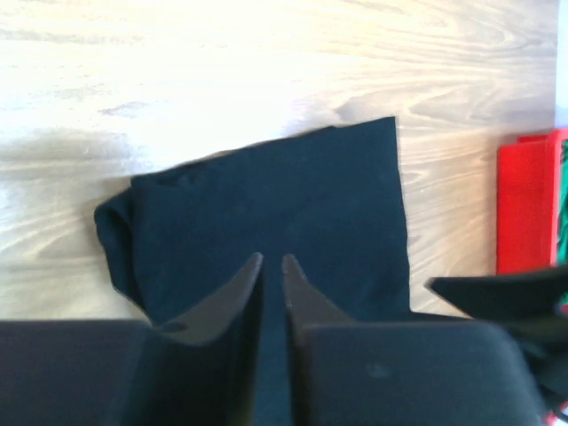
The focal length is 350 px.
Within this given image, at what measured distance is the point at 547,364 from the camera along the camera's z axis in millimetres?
191

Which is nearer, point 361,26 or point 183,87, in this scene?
point 183,87

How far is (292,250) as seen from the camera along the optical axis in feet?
0.941

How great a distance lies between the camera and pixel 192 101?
0.236 metres

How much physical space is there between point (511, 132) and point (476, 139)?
0.359 feet

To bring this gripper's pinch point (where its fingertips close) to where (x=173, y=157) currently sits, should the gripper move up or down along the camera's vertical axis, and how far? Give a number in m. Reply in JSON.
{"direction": "up", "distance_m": 0.059}

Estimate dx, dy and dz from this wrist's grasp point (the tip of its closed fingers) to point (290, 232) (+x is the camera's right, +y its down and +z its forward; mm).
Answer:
(10, -6, 137)

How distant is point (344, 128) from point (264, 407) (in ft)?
0.822

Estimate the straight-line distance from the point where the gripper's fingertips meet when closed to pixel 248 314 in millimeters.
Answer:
59

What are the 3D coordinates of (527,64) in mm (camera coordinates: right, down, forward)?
(377, -239, 537)

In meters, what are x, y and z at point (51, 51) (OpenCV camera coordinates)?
(-0.129, -0.091, 0.188)

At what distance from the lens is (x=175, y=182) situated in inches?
8.92

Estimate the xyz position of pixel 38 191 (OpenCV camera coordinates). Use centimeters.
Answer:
(-13.7, -1.4, 19.0)

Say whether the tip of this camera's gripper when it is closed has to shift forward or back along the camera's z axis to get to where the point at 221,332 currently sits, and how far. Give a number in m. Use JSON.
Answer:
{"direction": "back", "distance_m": 0.080}

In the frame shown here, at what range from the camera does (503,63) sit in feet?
1.608

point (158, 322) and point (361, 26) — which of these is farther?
point (361, 26)

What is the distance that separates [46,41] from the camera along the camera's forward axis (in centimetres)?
18.7

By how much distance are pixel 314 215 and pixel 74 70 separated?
195 millimetres

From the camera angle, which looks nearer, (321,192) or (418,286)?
(321,192)

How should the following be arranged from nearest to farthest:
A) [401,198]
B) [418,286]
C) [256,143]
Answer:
[256,143], [401,198], [418,286]

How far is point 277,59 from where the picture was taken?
0.894 ft

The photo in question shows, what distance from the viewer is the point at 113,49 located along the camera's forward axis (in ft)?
0.674

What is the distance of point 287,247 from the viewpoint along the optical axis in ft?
0.931

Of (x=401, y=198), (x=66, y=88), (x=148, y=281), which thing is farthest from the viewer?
(x=401, y=198)

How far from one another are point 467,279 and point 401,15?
0.269m

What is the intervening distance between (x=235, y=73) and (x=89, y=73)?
0.316 ft
